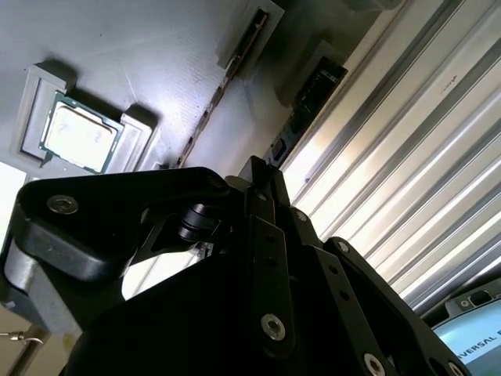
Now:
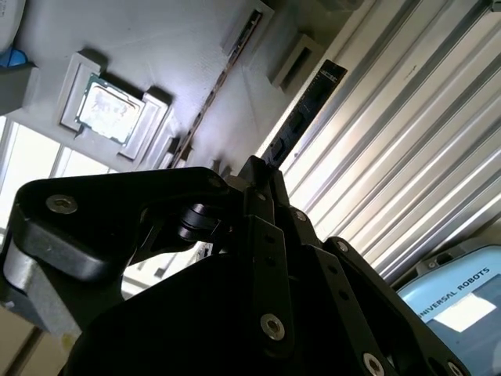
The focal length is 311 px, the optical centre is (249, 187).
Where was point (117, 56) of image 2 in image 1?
[88, 68]
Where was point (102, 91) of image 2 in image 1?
[70, 112]
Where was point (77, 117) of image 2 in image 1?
[42, 143]
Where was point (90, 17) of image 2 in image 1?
[52, 20]
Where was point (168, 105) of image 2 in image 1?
[153, 127]
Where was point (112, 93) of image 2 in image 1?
[82, 115]
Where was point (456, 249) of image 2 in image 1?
[494, 286]
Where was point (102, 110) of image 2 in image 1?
[72, 135]
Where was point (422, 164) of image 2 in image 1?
[456, 190]
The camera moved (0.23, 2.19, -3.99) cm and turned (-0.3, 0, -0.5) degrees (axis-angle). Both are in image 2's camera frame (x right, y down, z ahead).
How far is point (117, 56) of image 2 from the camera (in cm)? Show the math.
In image 1: (88, 68)
Lens distortion: small
Without the rotation = (88, 68) rotated by (0.3, 0, 0.5) degrees = (89, 65)
Disparity in x = 89 - 117 = -28 px
Pixels from centre = 89 - 249 = -160 px
Depth = (focal length · move right - pixels from centre · move ahead) / disparity = (311 · 0.23 - (-160) · (-3.99)) / (-28) = (71.53 - 638.4) / (-28) = -566.87 / (-28) = 20.2 cm
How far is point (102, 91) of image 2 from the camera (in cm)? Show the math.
In image 1: (70, 112)
Lens distortion: small
Without the rotation = (70, 112) rotated by (0.3, 0, 0.5) degrees = (70, 109)
Disparity in x = 70 - 102 = -32 px
Pixels from centre = 70 - 249 = -179 px
Depth = (focal length · move right - pixels from centre · move ahead) / disparity = (311 · 0.23 - (-179) · (-3.99)) / (-32) = (71.53 - 714.21) / (-32) = -642.68 / (-32) = 20.1 cm
